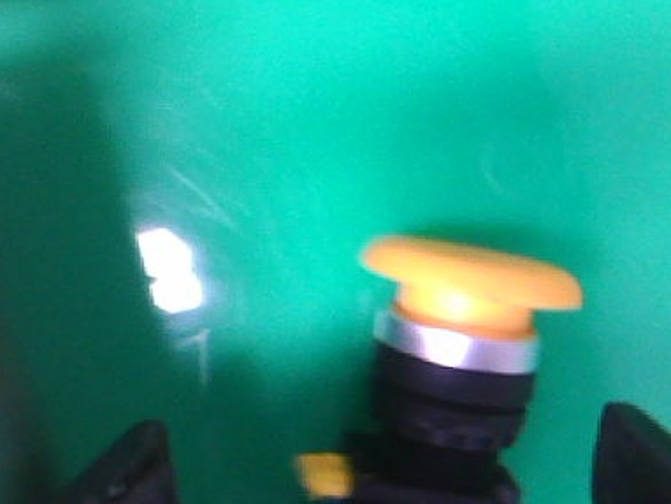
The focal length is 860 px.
The spot at <55, 396> has a depth from the camera of 0.158 meters.
The button at <452, 424> lies at a distance from the spot at <336, 348> of about 0.029 meters.
The camera sees the spot at <294, 403> at a depth of 0.162 meters.
From where the picture was taken, the button at <452, 424> is about 0.143 meters away.
